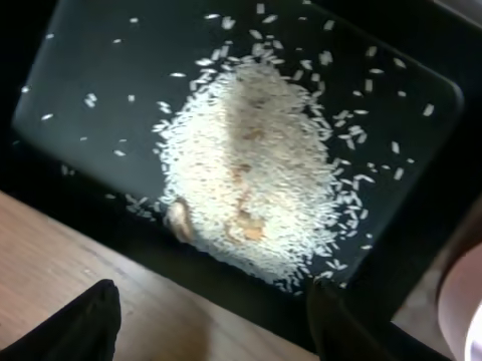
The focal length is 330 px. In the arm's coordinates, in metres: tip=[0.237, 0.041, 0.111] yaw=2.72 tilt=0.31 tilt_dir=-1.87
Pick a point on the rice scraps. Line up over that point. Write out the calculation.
Rice scraps: at (255, 170)
Going straight down, the gripper lands at: (216, 206)
Error right in the picture ≈ 0.024 m
Error up in the picture ≈ 0.024 m
Picture right, in the arm's axes = (cos(yaw), sin(yaw)) = (cos(2.72), sin(2.72)) = (-0.912, 0.409)
Picture up, in the arm's axes = (-sin(yaw), cos(yaw)) = (-0.409, -0.912)
Move = error right × picture right + error up × picture up = 0.024 × (-0.912, 0.409) + 0.024 × (-0.409, -0.912) = (-0.032, -0.012) m
Target = tip + move = (0.237, 0.041) + (-0.032, -0.012) = (0.205, 0.029) m
Length of the move = √((-0.032)² + (-0.012)²) = 0.034 m
Lined up to begin with (within 0.02 m)? 0.034 ≥ 0.02, so no
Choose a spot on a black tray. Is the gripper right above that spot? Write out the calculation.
Black tray: at (88, 60)
Going straight down, the gripper lands at: (216, 206)
Error right in the picture ≈ -0.082 m
Error up in the picture ≈ 0.092 m
Picture right, in the arm's axes = (cos(yaw), sin(yaw)) = (cos(2.72), sin(2.72)) = (-0.912, 0.409)
Picture up, in the arm's axes = (-sin(yaw), cos(yaw)) = (-0.409, -0.912)
Move = error right × picture right + error up × picture up = -0.082 × (-0.912, 0.409) + 0.092 × (-0.409, -0.912) = (0.037, -0.117) m
Target = tip + move = (0.237, 0.041) + (0.037, -0.117) = (0.274, -0.076) m
Length of the move = √(0.037² + (-0.117)²) = 0.123 m
Lined up (within 0.02 m)? 0.123 ≥ 0.02, so no
